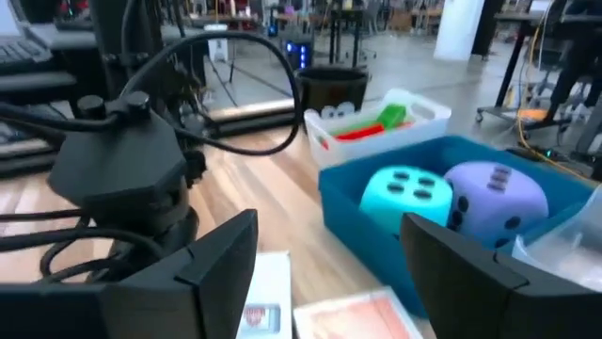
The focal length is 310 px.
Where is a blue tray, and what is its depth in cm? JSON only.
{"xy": [356, 223], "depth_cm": 30.5}
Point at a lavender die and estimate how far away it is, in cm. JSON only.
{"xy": [497, 196], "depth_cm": 29.1}
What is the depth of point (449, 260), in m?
0.077
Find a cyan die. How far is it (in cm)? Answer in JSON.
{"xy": [405, 197], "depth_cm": 28.5}
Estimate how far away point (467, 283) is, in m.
0.070
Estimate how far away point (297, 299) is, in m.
0.284
